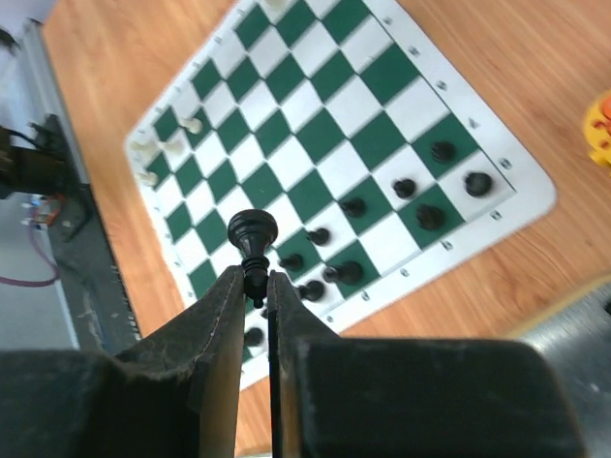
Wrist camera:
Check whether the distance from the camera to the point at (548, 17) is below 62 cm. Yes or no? yes
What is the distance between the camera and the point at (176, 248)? 45.0 cm
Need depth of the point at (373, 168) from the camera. 33.8 cm
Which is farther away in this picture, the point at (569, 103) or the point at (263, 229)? the point at (569, 103)
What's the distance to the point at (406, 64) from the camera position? 32.9 cm
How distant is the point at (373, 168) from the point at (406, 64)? 8.4 cm
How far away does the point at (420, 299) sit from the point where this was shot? 31.5 cm
